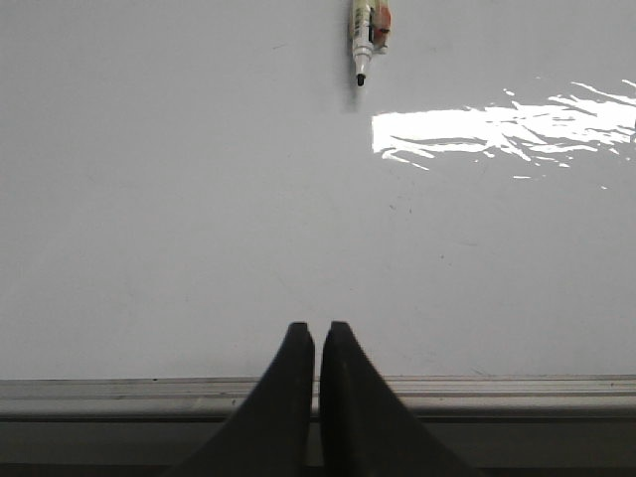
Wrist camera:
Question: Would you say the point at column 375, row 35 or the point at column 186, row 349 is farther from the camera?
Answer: point at column 375, row 35

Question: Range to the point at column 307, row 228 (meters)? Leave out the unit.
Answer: 0.315

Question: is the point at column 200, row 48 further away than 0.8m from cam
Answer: No.

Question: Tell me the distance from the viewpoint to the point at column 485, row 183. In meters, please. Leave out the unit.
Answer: 0.317

